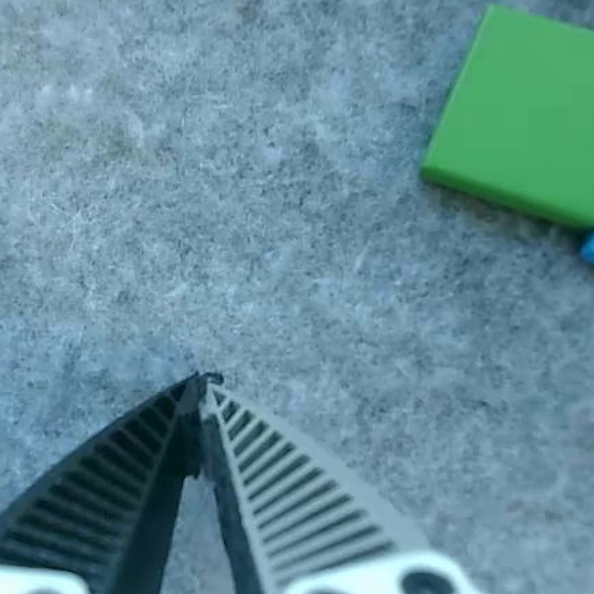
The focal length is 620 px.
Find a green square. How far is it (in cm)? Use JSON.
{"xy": [549, 117], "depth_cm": 11.9}
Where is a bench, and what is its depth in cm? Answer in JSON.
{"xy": [55, 179], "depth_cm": 14.2}
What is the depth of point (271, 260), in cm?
13.4
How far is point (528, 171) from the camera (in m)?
0.119
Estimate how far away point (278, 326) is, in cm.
13.2
